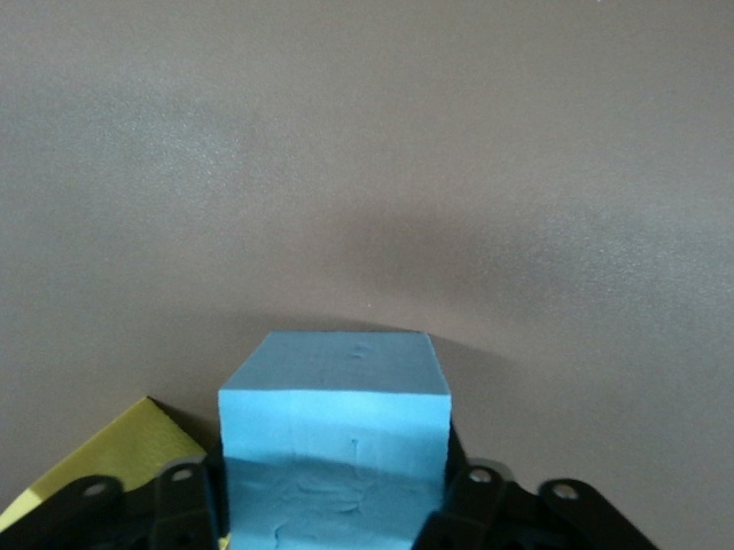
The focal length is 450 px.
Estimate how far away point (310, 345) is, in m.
0.15
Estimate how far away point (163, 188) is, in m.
0.17
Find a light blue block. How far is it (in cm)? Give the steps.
Position in the image: (335, 417)
Edge pixels: (223, 441), (446, 441)
Size in pixels = 446 − 223 = 223 px
Physical size ≈ 5.9 cm
Distance from the camera = focal length × physical size ÷ size in pixels = 450 × 5.9 ÷ 223 = 11.9 cm
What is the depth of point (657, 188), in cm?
16.1
